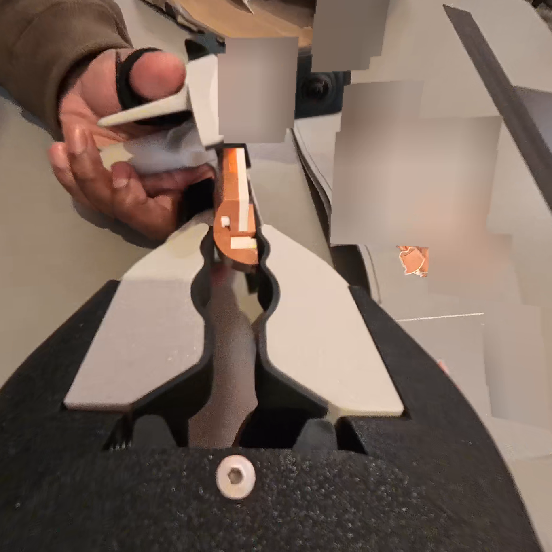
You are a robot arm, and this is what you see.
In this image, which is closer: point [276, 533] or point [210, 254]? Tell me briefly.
Point [276, 533] is in front.
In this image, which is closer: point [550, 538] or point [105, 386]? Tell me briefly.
Point [105, 386] is in front.
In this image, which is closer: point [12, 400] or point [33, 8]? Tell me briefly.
Point [12, 400] is in front.
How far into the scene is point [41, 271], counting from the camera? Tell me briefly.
20 centimetres.
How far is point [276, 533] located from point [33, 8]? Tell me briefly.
About 32 centimetres apart.
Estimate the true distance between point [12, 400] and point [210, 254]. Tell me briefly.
Somewhere around 7 centimetres.
